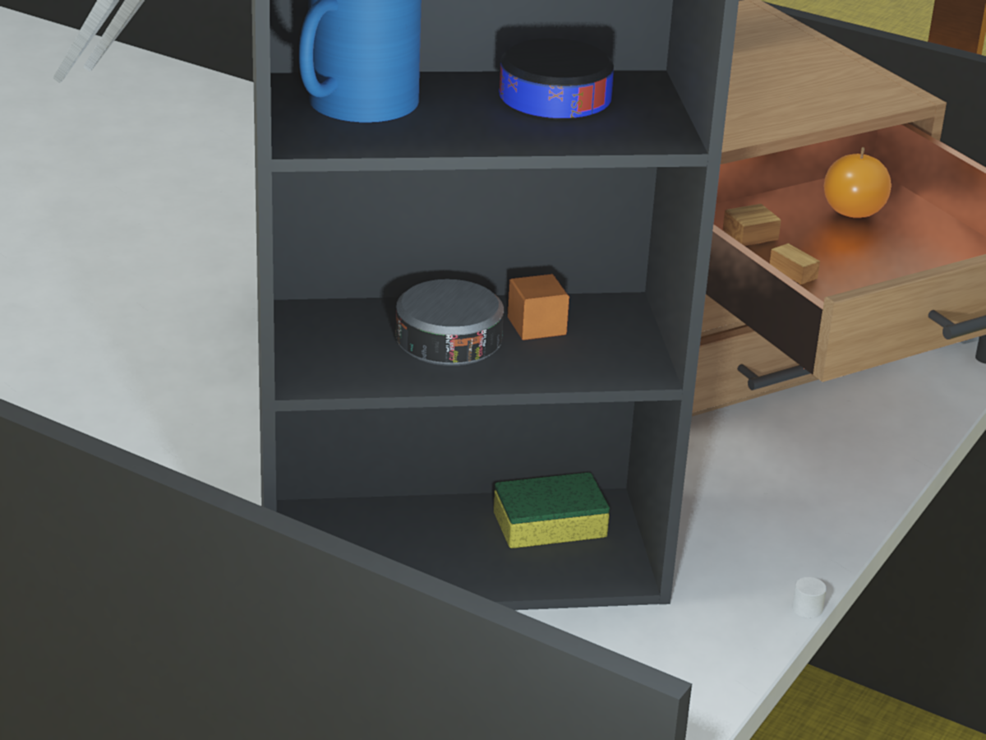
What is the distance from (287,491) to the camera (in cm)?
174.4

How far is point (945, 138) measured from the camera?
2245mm

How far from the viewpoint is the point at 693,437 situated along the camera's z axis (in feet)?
6.176

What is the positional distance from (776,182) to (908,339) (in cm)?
31.4

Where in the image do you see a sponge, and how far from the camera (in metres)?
(550, 510), 1.698 metres

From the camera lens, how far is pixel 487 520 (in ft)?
5.692

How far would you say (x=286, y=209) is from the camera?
1.603m

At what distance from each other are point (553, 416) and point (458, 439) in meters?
0.085

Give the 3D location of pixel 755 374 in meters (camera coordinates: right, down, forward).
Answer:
(0.247, 0.004, 1.880)

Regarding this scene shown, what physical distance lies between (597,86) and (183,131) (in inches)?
41.02

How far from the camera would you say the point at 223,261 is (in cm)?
213.8

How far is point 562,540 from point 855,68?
1.909 ft

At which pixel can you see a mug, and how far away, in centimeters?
[361, 57], 144.4 centimeters

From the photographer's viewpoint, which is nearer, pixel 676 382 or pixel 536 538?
pixel 676 382

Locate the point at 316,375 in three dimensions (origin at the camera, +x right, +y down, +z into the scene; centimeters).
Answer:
(-13.6, 0.4, 154.6)

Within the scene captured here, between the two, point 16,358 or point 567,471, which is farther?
point 16,358

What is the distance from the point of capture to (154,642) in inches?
63.84

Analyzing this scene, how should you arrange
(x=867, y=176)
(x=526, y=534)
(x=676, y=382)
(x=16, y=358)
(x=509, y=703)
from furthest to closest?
(x=16, y=358) → (x=867, y=176) → (x=526, y=534) → (x=676, y=382) → (x=509, y=703)

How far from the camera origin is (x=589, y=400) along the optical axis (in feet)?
5.073
